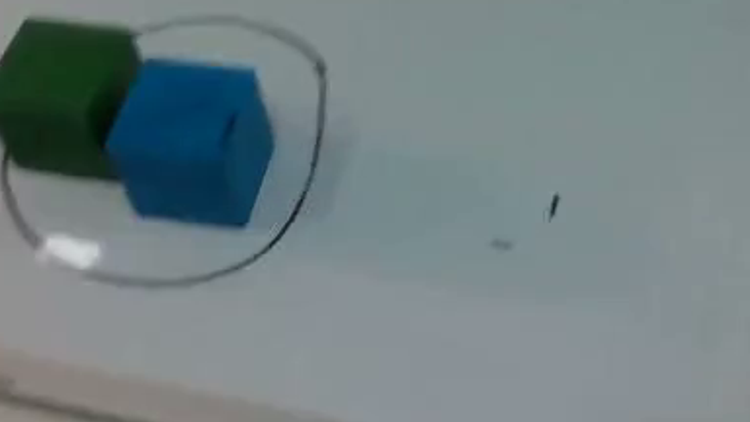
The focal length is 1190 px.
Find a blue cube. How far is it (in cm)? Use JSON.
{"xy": [192, 131], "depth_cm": 47.2}
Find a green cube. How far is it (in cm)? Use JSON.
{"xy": [53, 94], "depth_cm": 49.1}
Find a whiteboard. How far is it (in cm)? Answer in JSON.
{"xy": [516, 288], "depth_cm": 47.2}
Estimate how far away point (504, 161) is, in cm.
52.0
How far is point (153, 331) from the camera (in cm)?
46.6
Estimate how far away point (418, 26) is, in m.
0.58
